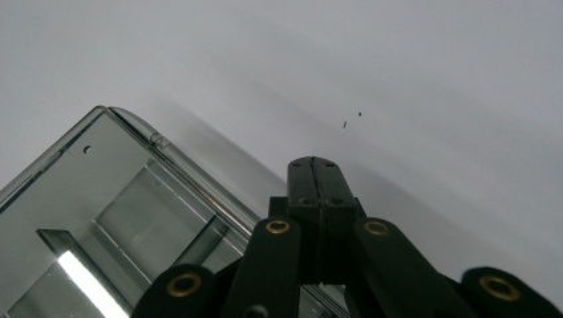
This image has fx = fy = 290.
### The spot at (x=546, y=66) and the spot at (x=371, y=288): which is further from the camera? Answer in a sentence.
The spot at (x=546, y=66) is more distant.

### depth of the spot at (x=546, y=39) relative to the spot at (x=491, y=219), how much more
Tell me briefly.
Just about 2.8 centimetres.

### Which is farther away in this picture, the spot at (x=170, y=90) or the spot at (x=191, y=239)? Answer in a sentence.
That's the spot at (x=170, y=90).

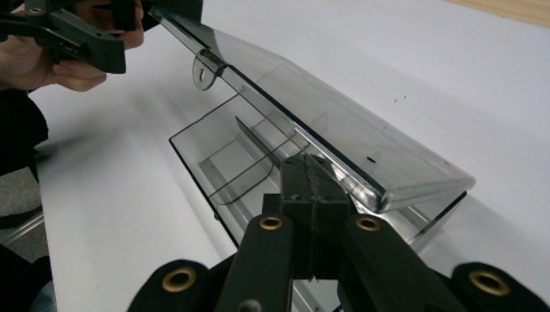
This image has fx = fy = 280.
### The spot at (x=484, y=63) and the spot at (x=130, y=61): which is further from the camera? Answer in a sentence.
The spot at (x=130, y=61) is more distant.

### depth of the spot at (x=166, y=112) relative to the spot at (x=445, y=68), how much more
Tell me briefly.
Just about 5.8 centimetres.

### Which is farther away in this picture, the spot at (x=441, y=34) or the spot at (x=212, y=251)? Answer in a sentence.
That's the spot at (x=441, y=34).

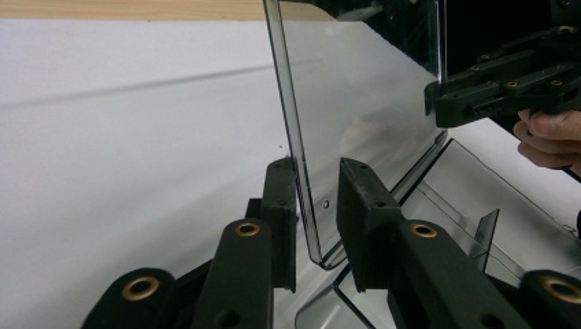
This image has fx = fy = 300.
### The spot at (x=78, y=39) and the spot at (x=47, y=220): which is further from the camera? Answer in a sentence.
The spot at (x=78, y=39) is more distant.

### depth of the spot at (x=496, y=106) relative to the spot at (x=43, y=237), how much more
Tell me briefly.
Just about 8.6 centimetres.

